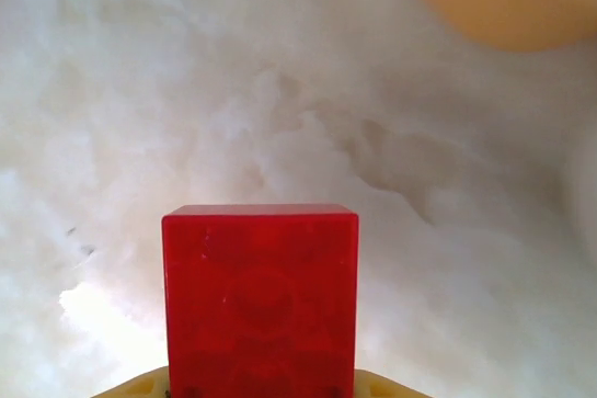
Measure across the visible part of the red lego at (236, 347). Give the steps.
Physical size: about 3.0 cm
Edges: (169, 347), (354, 347)
Apparent size = 354 - 169 = 185 px
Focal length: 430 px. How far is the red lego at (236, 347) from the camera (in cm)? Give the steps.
Depth = focal length * physical size / apparent size = 430 * 3.0 / 185 = 7.0 cm
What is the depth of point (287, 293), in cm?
6.8
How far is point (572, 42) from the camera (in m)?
0.15
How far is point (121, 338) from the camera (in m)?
0.17
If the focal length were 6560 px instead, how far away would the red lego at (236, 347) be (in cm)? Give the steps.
Depth = focal length * physical size / apparent size = 6560 * 3.0 / 185 = 106.4 cm
